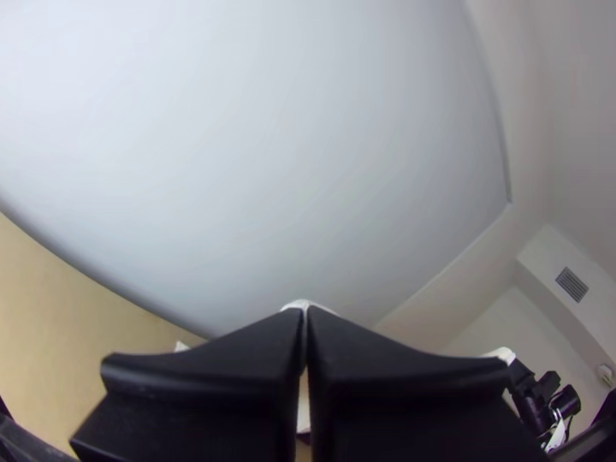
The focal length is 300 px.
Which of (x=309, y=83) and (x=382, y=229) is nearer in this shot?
(x=309, y=83)

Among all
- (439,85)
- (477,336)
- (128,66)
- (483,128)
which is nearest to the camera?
(128,66)

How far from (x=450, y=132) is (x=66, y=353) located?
1145 mm

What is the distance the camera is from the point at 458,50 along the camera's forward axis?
2.236 ft

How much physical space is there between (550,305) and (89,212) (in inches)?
98.15

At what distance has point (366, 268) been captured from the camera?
103.1 cm

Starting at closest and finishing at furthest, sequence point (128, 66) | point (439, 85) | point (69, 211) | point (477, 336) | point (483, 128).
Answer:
point (128, 66)
point (69, 211)
point (439, 85)
point (483, 128)
point (477, 336)

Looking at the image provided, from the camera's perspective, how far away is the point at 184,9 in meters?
0.435

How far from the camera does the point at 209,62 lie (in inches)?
20.46

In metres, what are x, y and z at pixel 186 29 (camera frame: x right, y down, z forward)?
(-0.244, -0.413, 0.462)

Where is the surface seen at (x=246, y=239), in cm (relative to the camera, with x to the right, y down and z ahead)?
(-16.5, 2.2, 78.6)

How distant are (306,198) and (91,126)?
57.1cm

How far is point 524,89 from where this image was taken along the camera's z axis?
0.849 meters

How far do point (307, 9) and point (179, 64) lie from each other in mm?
301

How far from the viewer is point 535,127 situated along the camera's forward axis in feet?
3.239

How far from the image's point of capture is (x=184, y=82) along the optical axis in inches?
20.55

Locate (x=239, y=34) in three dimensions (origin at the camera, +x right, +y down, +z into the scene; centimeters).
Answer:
(-14.2, -41.2, 50.8)

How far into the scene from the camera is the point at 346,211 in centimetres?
85.8

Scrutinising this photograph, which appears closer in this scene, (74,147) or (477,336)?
(74,147)

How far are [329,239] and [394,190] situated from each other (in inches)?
9.98

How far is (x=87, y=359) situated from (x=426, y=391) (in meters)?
0.593

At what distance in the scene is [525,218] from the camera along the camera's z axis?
4.425ft

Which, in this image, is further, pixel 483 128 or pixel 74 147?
pixel 483 128
